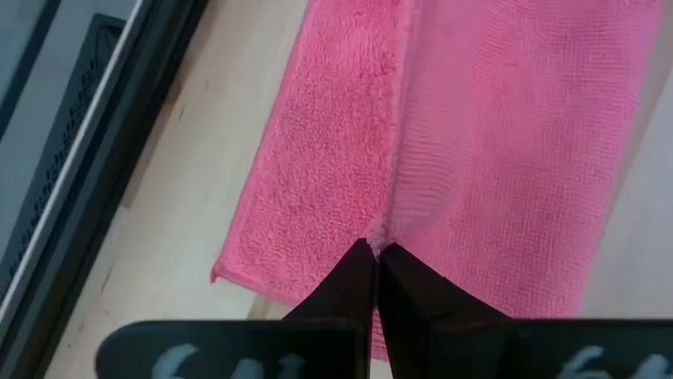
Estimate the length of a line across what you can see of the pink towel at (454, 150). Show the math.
Actual size ≈ 16.2 cm
Opposite edges: (262, 139), (618, 160)
Apparent size = √((618 − 262)² + (160 − 139)²) = 357 px
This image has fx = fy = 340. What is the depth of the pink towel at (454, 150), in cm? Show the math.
Depth = focal length × actual size ÷ apparent size = 340 × 16.2 ÷ 357 = 15.4 cm
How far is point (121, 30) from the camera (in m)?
0.512
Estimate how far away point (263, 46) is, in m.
0.181
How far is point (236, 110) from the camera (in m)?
0.181
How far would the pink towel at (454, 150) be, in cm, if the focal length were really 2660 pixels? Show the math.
Depth = focal length × actual size ÷ apparent size = 2660 × 16.2 ÷ 357 = 120.7 cm
